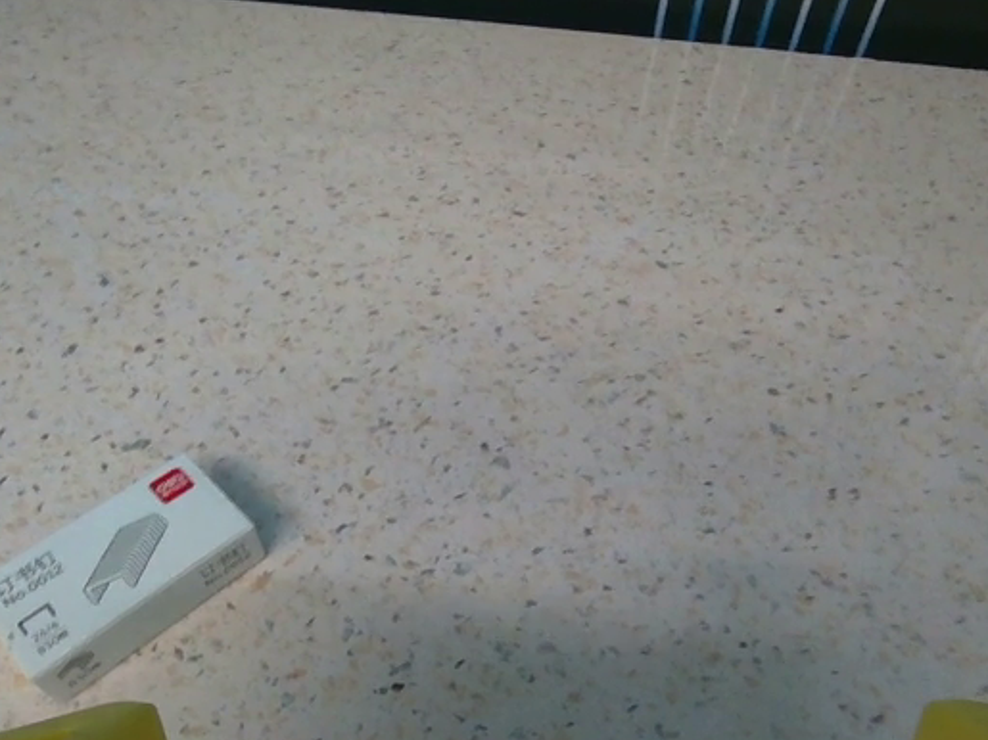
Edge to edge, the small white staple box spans 3 centimeters.
